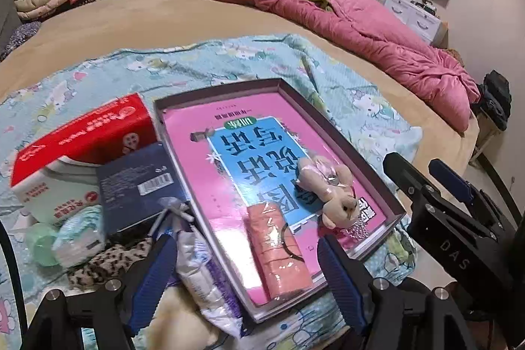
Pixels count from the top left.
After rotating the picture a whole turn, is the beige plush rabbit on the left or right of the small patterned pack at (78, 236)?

Right.

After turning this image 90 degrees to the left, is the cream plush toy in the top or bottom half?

Bottom.

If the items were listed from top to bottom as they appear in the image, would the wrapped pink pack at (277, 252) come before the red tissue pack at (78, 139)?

No.

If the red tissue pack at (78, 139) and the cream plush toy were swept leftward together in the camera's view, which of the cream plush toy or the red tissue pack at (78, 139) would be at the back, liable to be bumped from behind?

The cream plush toy.

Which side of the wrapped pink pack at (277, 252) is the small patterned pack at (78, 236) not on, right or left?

Right.

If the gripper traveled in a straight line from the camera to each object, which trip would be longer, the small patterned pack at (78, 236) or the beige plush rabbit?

The beige plush rabbit.

